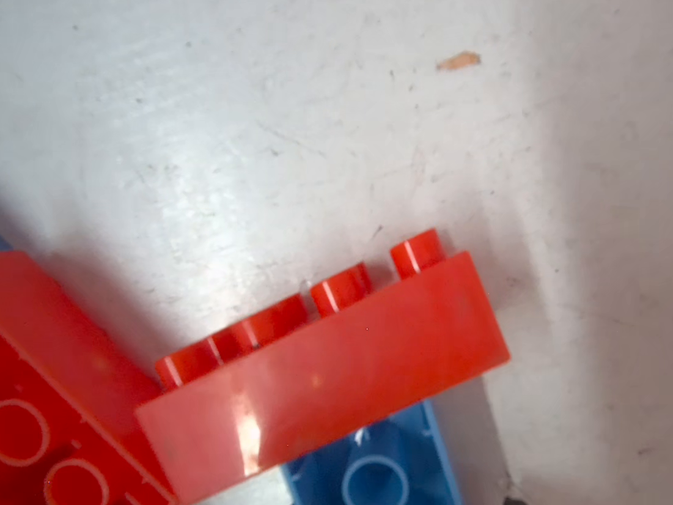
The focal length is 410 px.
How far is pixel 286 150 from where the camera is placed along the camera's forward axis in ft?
0.33

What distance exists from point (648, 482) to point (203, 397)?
10.6cm

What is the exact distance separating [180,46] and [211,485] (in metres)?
0.09

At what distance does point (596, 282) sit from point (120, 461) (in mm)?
112

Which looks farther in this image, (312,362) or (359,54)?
(359,54)

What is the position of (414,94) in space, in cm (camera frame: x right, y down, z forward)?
(1.8, -3.4, 9.5)

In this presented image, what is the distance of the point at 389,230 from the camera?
0.320 feet

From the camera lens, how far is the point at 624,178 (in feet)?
0.29

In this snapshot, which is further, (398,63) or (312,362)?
(398,63)

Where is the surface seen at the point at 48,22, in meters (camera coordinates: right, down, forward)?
(-0.063, -0.048, 0.109)

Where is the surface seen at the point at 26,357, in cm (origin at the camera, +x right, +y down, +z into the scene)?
(-5.7, 1.9, 8.7)

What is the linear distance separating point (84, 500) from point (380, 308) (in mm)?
74

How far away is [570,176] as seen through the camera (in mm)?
90

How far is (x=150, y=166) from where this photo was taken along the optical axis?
0.11 m

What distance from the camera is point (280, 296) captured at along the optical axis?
0.337 ft

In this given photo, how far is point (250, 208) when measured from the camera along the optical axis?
0.338 ft

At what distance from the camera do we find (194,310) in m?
0.11

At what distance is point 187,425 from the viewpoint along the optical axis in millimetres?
75

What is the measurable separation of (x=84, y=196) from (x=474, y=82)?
0.311 feet

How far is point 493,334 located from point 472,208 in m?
0.04

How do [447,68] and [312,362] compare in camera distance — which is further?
[447,68]
